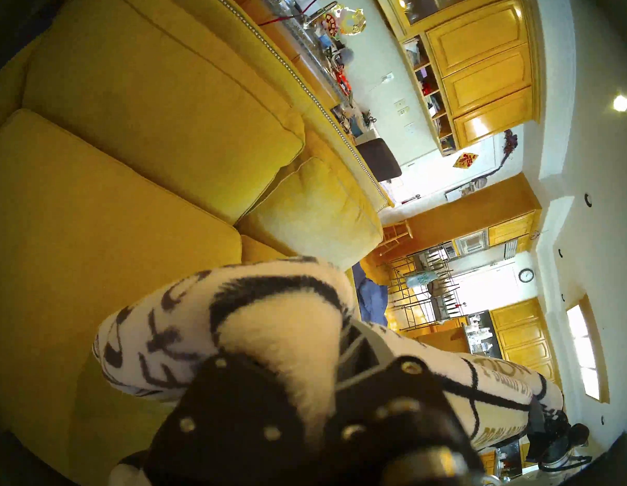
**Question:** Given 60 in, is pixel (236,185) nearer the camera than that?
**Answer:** yes

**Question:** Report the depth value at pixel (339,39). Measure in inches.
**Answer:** about 69.1 in

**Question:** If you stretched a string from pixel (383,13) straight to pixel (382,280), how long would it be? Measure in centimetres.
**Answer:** about 322.6 cm

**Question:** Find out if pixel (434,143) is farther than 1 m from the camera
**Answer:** yes

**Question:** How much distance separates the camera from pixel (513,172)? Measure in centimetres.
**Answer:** about 317.1 cm

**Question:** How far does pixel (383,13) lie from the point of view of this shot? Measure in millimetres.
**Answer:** about 1458 mm

